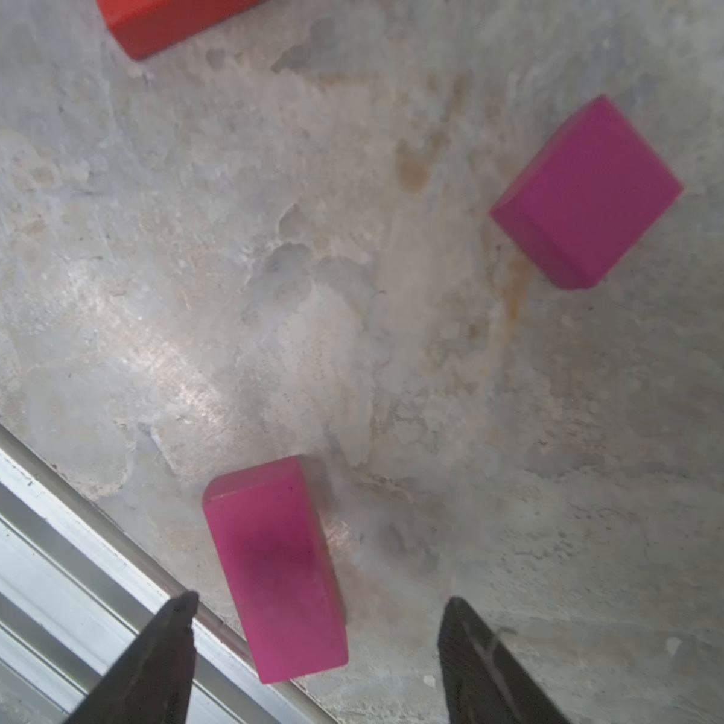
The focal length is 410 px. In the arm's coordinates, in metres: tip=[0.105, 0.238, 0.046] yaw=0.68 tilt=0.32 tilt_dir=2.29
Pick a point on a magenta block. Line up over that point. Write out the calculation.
Magenta block: at (593, 189)
Going straight down, the gripper lands at: (318, 556)
Offset right in the picture ≈ 0.068 m
Offset up in the picture ≈ 0.093 m
Picture right, in the arm's axes = (cos(yaw), sin(yaw)) = (cos(0.68), sin(0.68)) = (0.778, 0.629)
Picture up, in the arm's axes = (-sin(yaw), cos(yaw)) = (-0.629, 0.778)
Move = offset right × picture right + offset up × picture up = 0.068 × (0.778, 0.629) + 0.093 × (-0.629, 0.778) = (-0.006, 0.115) m
New position = tip + move = (0.105, 0.238) + (-0.006, 0.115) = (0.099, 0.353) m
Distance to move = √((-0.006)² + 0.115²) = 0.115 m
Lined up before the move (within 0.02 m)? 0.115 ≥ 0.02, so no
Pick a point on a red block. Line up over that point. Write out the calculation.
Red block: at (147, 23)
Going straight down, the gripper lands at: (318, 556)
Offset right in the picture ≈ -0.043 m
Offset up in the picture ≈ 0.130 m
Picture right, in the arm's axes = (cos(yaw), sin(yaw)) = (cos(0.68), sin(0.68)) = (0.778, 0.629)
Picture up, in the arm's axes = (-sin(yaw), cos(yaw)) = (-0.629, 0.778)
Move = offset right × picture right + offset up × picture up = -0.043 × (0.778, 0.629) + 0.130 × (-0.629, 0.778) = (-0.115, 0.074) m
New position = tip + move = (0.105, 0.238) + (-0.115, 0.074) = (-0.010, 0.312) m
Distance to move = √((-0.115)² + 0.074²) = 0.137 m
Lined up before the move (within 0.02 m)? 0.137 ≥ 0.02, so no
